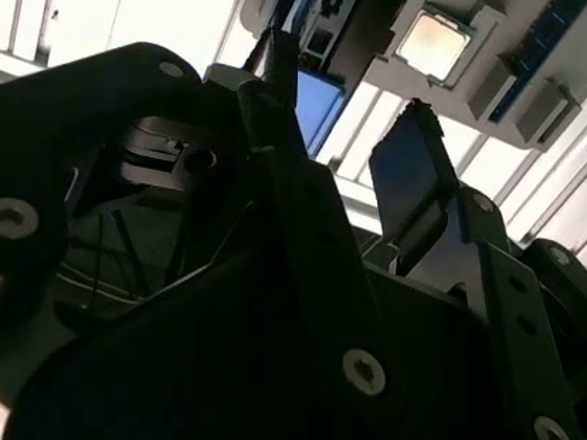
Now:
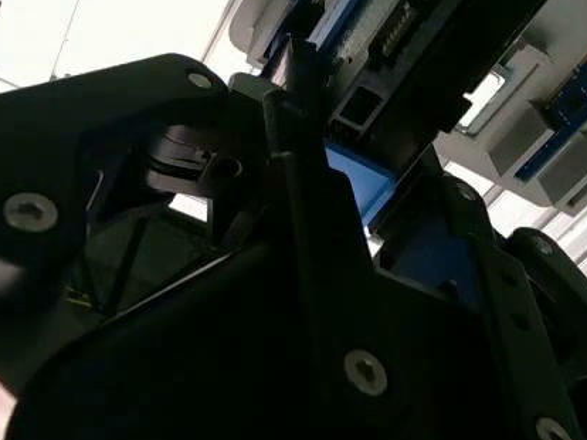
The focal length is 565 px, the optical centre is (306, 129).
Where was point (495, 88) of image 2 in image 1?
[462, 45]
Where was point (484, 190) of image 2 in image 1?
[470, 143]
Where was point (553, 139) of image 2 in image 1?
[517, 84]
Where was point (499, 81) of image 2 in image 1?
[465, 39]
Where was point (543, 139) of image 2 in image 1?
[508, 85]
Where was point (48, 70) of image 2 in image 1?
hidden
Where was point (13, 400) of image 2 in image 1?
on the gripper
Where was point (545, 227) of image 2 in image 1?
[530, 169]
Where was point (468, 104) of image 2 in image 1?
[388, 30]
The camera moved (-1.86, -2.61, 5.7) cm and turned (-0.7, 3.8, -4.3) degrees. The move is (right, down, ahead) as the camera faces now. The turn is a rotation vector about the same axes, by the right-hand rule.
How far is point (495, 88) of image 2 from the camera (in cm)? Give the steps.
In image 1: (462, 45)
Lens distortion: small
Without the rotation = (462, 45) rotated by (0.7, -3.8, 4.3) degrees = (429, 50)
Parallax in x = 429 - 495 = -66 px
Pixels from centre = 429 - 306 = 123 px
Depth = (focal length * move right - pixels from centre * move ahead) / parallax = (565 * (-1.86) - 123 * 5.7) / (-66) = (-1050.9 - 701.1) / (-66) = -1752 / (-66) = 26.5 cm
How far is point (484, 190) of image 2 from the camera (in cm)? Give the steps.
In image 1: (470, 143)
Lens distortion: small
Without the rotation = (470, 143) rotated by (0.7, -3.8, 4.3) degrees = (429, 147)
Parallax in x = 429 - 484 = -55 px
Pixels from centre = 429 - 306 = 123 px
Depth = (focal length * move right - pixels from centre * move ahead) / parallax = (565 * (-1.86) - 123 * 5.7) / (-55) = (-1050.9 - 701.1) / (-55) = -1752 / (-55) = 31.9 cm
